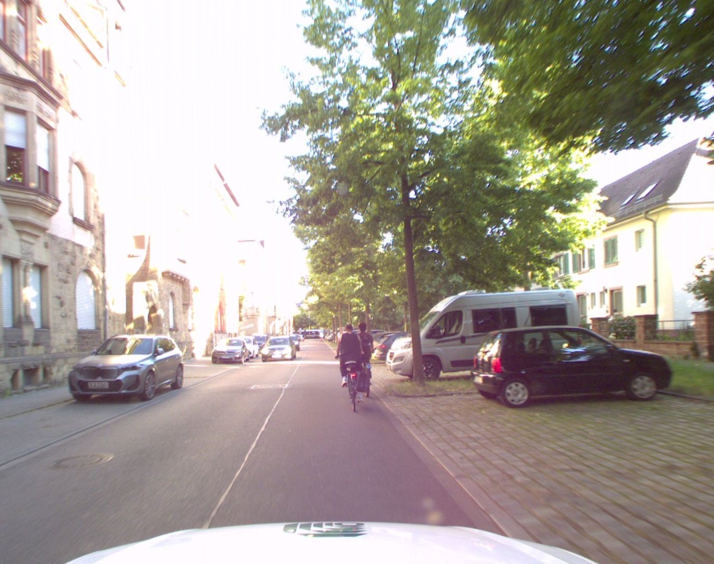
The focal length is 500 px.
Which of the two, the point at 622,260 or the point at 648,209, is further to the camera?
the point at 622,260

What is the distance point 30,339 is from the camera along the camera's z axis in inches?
524

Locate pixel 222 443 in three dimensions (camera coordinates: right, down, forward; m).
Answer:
(-1.92, 2.24, 6.73)

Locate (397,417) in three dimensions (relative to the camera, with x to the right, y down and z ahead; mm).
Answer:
(695, 2428, 8880)

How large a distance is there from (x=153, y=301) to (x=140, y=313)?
4.88 ft

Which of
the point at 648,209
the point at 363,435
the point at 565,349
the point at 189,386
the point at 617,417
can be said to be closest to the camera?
the point at 363,435

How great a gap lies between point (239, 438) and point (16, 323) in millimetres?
9691

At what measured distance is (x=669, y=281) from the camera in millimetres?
23951

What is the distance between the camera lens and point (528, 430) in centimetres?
703

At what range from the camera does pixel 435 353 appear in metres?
14.3

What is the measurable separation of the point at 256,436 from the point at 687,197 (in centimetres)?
2340

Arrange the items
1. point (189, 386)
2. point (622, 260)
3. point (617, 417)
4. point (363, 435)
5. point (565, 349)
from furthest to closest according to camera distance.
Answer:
point (622, 260), point (189, 386), point (565, 349), point (617, 417), point (363, 435)

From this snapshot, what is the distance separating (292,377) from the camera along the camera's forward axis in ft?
55.4

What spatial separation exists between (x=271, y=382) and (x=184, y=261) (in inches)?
626

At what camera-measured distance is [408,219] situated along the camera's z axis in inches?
493

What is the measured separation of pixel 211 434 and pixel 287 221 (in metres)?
5.40

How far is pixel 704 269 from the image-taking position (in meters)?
19.3

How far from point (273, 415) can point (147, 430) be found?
7.50 ft

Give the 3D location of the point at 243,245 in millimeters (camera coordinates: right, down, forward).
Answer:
(-15836, -4785, 68214)

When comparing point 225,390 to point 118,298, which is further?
point 118,298

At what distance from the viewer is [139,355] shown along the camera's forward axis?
39.2ft

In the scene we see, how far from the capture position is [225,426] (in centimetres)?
789
